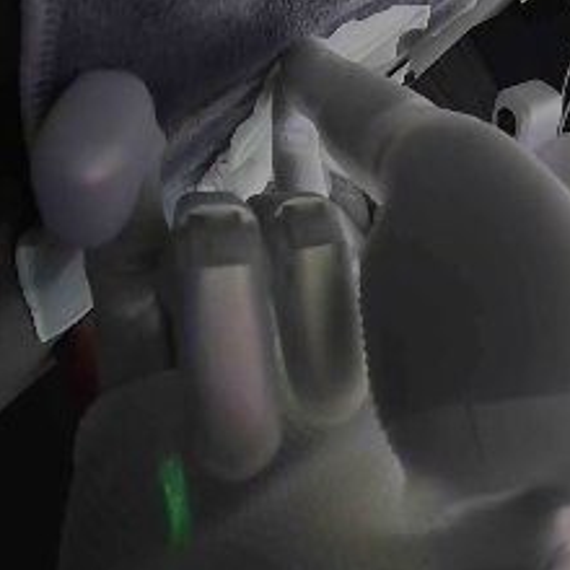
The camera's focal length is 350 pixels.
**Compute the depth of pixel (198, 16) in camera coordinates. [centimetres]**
6.6 centimetres

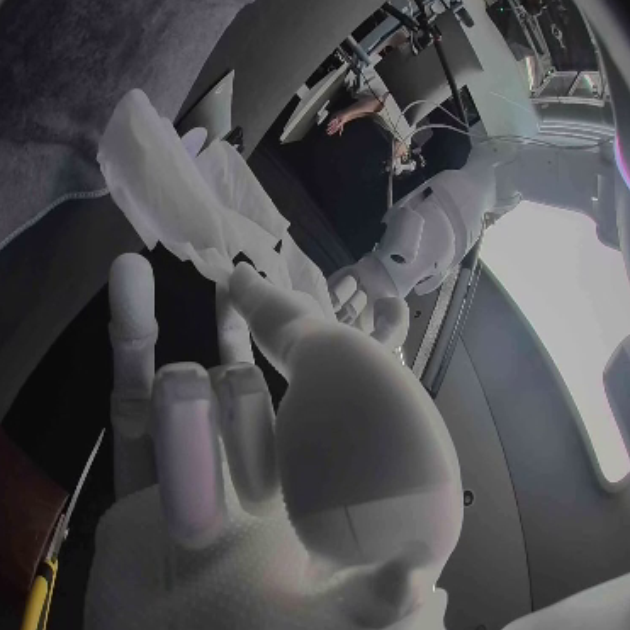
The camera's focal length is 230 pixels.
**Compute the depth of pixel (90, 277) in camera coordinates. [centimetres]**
19.2 centimetres

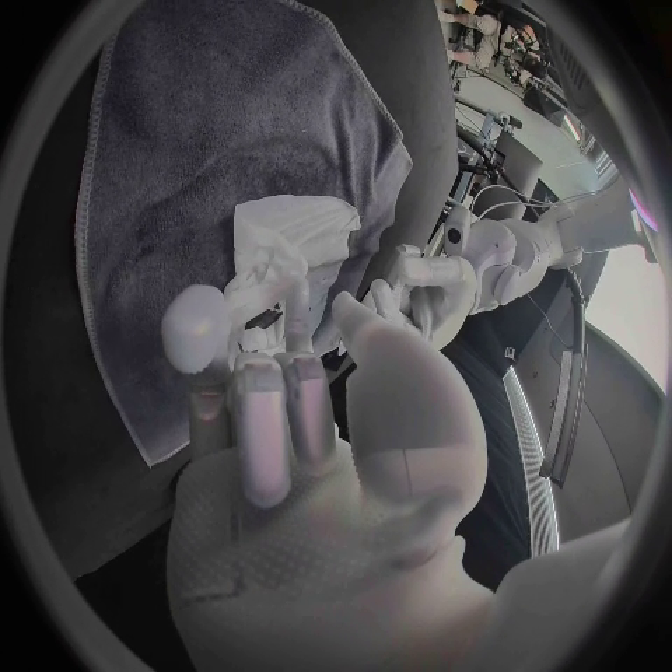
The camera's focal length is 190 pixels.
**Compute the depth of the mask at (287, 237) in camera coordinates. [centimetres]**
13.2 centimetres

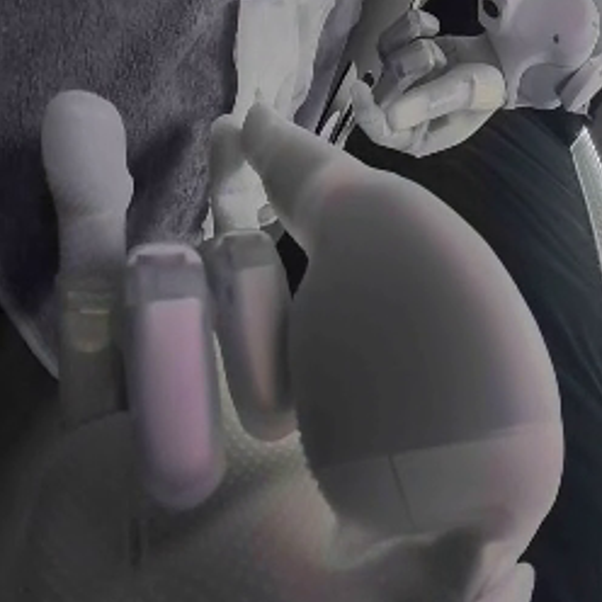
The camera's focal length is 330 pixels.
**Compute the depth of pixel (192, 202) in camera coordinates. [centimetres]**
17.8 centimetres

